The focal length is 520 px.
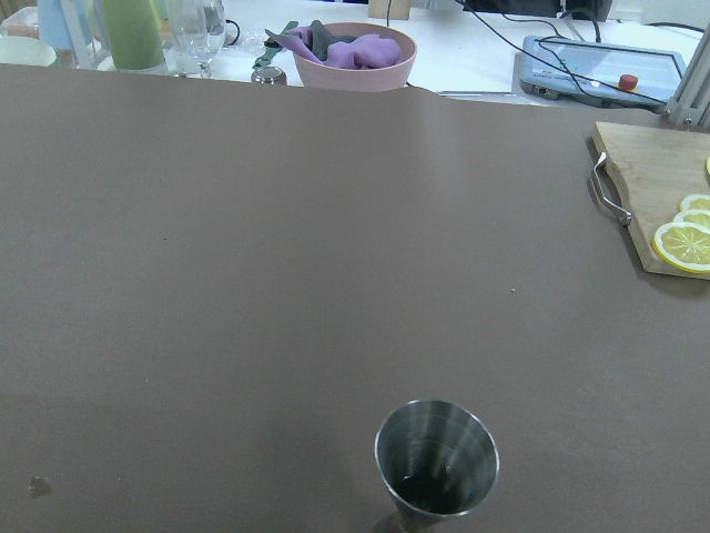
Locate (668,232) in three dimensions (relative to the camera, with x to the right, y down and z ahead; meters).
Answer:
(0.271, -0.032, 0.446)

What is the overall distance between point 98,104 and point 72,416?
1.427ft

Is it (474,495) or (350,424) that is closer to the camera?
(474,495)

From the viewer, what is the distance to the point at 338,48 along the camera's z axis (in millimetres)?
771

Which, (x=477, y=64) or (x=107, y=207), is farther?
(x=477, y=64)

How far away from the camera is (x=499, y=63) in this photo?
101.2cm

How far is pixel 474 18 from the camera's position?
119.8 centimetres

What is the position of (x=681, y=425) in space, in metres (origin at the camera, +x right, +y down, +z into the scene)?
(0.215, 0.103, 0.339)

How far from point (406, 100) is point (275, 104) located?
165 millimetres

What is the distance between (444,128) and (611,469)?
0.42 meters

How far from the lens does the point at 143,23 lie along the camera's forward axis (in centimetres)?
70.4

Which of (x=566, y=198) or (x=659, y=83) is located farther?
(x=659, y=83)

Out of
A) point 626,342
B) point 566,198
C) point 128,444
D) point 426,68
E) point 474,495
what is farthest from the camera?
point 426,68

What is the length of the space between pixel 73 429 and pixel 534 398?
0.980 ft

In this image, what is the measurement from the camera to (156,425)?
1.067 ft

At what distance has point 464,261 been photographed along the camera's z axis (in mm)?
447

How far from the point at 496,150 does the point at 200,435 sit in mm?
435

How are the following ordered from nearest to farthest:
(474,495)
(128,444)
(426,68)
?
(474,495) → (128,444) → (426,68)

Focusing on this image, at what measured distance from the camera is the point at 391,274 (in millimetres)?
432

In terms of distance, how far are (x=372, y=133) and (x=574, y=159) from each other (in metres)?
0.23

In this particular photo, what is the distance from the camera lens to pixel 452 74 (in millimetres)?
964

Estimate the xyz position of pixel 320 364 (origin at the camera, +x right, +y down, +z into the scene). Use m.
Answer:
(-0.025, 0.067, 0.364)

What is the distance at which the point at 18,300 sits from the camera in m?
0.40
